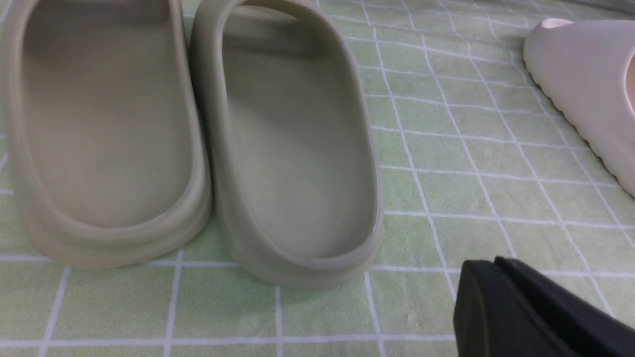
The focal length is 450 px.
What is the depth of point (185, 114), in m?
0.247
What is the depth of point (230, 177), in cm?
21.8
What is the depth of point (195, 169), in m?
0.225
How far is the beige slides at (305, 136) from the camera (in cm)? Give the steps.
Actual size ≈ 9.1 cm
Opposite edges: (210, 154), (368, 125)
Size in pixels = √((368 − 210)² + (154 − 125)²) = 161 px
Distance = focal length × actual size / size in pixels = 450 × 9.1 / 161 = 25.4 cm
